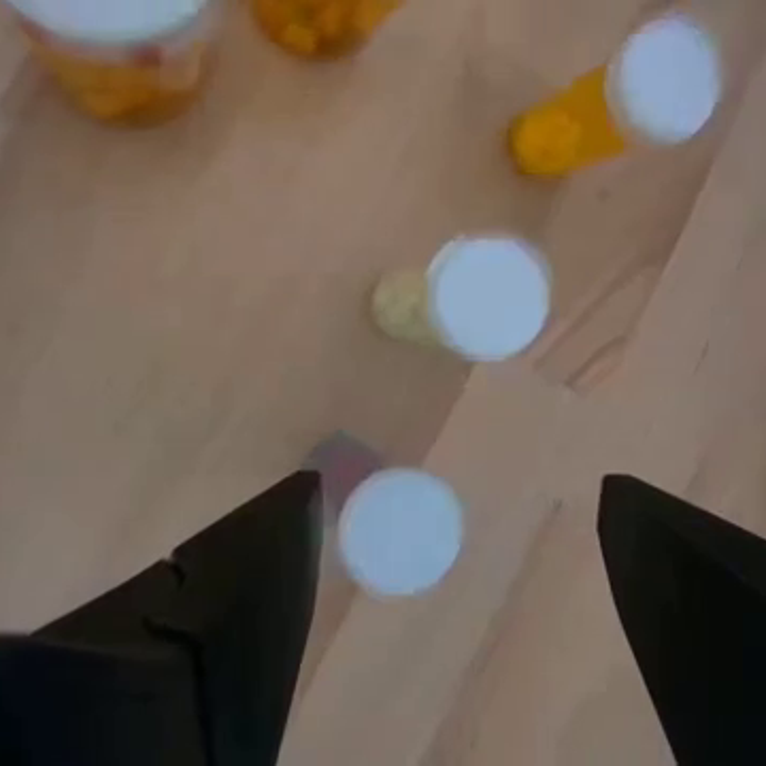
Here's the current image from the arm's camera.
<question>To bring the small bottle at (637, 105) over to the white cap at (398, 541), does the robot need to move it down or up in the image?</question>
<answer>down</answer>
<question>right or left: the small bottle position relative to gripper in the photo?</question>
<answer>right</answer>
<question>I need the white cap at (398, 541) at the small bottle. Do I move it left or right in the picture?</question>
<answer>right</answer>
<question>Would the fingertips overshoot the level of the white cap at (398, 541) were the gripper moved 1 centimetre forward along its axis?</question>
<answer>No.</answer>
